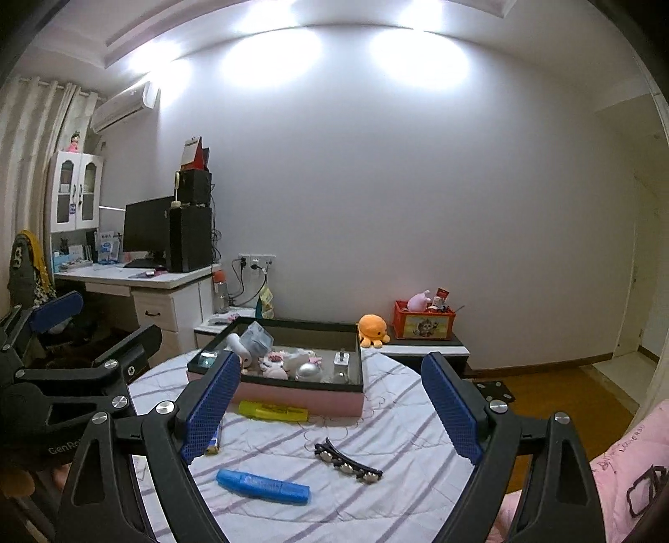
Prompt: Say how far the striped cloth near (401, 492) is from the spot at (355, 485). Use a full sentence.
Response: Between the striped cloth near (401, 492) and the spot at (355, 485), the distance is 0.05 meters.

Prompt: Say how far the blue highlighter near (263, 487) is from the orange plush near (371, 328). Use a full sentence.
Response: Between the blue highlighter near (263, 487) and the orange plush near (371, 328), the distance is 1.08 meters.

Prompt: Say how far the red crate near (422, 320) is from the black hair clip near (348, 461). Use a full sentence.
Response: Between the red crate near (422, 320) and the black hair clip near (348, 461), the distance is 1.15 meters.

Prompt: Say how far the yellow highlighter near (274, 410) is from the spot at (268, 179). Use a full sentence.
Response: Between the yellow highlighter near (274, 410) and the spot at (268, 179), the distance is 1.38 meters.

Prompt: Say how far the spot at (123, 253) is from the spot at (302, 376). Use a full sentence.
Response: Between the spot at (123, 253) and the spot at (302, 376), the distance is 2.05 meters.

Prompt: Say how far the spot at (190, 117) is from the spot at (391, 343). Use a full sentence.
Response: Between the spot at (190, 117) and the spot at (391, 343), the distance is 1.99 meters.

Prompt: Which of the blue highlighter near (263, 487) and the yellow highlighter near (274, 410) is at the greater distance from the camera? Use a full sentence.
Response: Comparing the blue highlighter near (263, 487) with the yellow highlighter near (274, 410), the object at greater depth is the yellow highlighter.

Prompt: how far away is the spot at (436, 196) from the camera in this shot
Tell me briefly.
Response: The spot at (436, 196) is at a depth of 1.35 meters.

